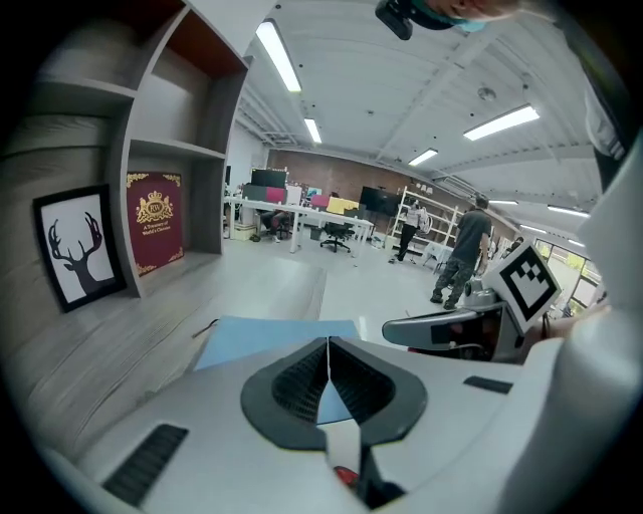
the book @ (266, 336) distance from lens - 0.19 metres
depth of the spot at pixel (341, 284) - 1.91 metres
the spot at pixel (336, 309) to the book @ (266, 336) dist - 1.32 metres
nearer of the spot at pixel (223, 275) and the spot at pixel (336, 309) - the spot at pixel (223, 275)
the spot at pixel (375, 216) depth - 4.68 metres
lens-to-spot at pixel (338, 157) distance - 4.15 metres
